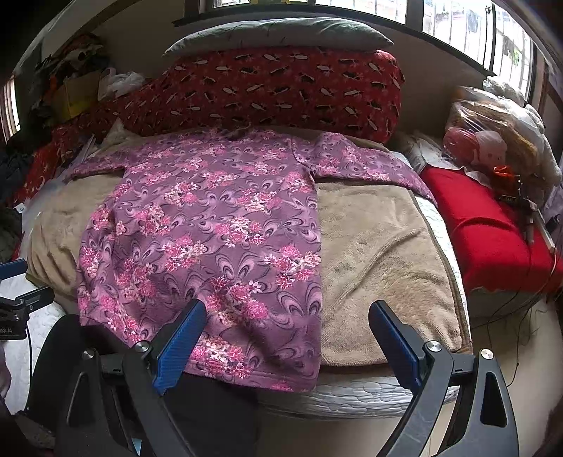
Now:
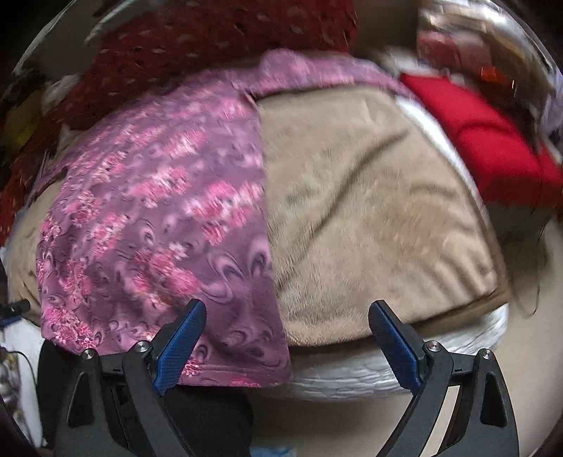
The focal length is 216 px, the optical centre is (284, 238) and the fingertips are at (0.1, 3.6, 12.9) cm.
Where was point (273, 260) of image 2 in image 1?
[322, 307]
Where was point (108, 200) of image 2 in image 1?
[181, 224]
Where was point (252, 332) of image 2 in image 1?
[300, 350]
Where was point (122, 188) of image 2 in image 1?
[197, 220]
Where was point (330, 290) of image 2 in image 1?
[352, 331]
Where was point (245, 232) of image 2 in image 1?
[307, 285]
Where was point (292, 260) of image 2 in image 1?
[334, 309]
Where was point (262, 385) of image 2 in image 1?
[295, 390]
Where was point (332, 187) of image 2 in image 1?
[363, 267]
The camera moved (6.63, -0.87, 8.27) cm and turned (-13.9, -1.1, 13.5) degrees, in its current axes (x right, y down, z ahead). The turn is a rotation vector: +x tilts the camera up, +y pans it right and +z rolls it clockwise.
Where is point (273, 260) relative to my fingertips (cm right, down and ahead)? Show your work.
Match in image 1: (322, 307)
Lens distortion: small
Corrected for the turn = (322, 307) rotated by (13.9, 1.1, -13.5) degrees = (333, 242)
Disparity in x = 333 - 273 = 60 px
Pixels from centre = 333 - 284 = 49 px
Depth = (focal length × move right - pixels from centre × move ahead) / disparity = (216 × 6.63 - 49 × 8.27) / 60 = (1432.08 - 405.23) / 60 = 1026.85 / 60 = 17.1 cm
Right of the camera = (x - centre x) × depth / focal length = (273 - 284) × 17.1 / 216 = -0.9 cm
Down from the camera = (y - centre y) × depth / focal length = (260 - 238) × 17.1 / 216 = 1.7 cm
From the fingertips = (right, down, depth) - fingertips = (-0.9, 1.7, 17.1) - (0.1, 3.6, 12.9) = (-1.0, -1.9, 4.2) cm
Between the fingers? no
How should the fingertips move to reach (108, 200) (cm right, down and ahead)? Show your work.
Match in image 1: (181, 224)
Lens distortion: too large to triangulate
Depth ≈ 19.0 cm
Right of the camera ≈ -20.7 cm
Down from the camera ≈ -4.5 cm
From the fingertips = (right, down, depth) - fingertips = (-20.7, -4.5, 19.0) - (0.1, 3.6, 12.9) = (-20.8, -8.1, 6.1) cm
Between the fingers? no
